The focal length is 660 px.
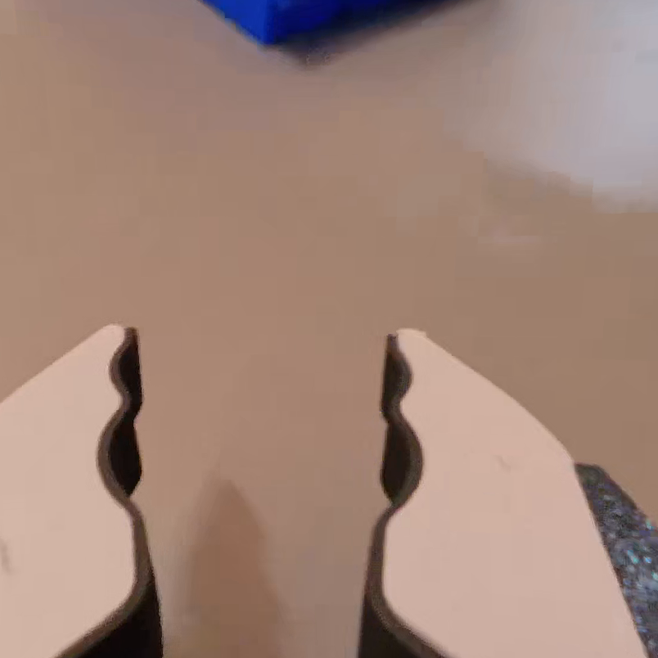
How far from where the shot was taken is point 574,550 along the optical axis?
79 mm

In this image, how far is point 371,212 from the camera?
27.6 cm

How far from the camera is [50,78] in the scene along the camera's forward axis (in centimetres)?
30.3

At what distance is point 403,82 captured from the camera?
33.6 cm

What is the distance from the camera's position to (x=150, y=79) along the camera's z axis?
31.2 centimetres

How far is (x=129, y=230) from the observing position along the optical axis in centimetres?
25.1

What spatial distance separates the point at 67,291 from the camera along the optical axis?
0.747ft
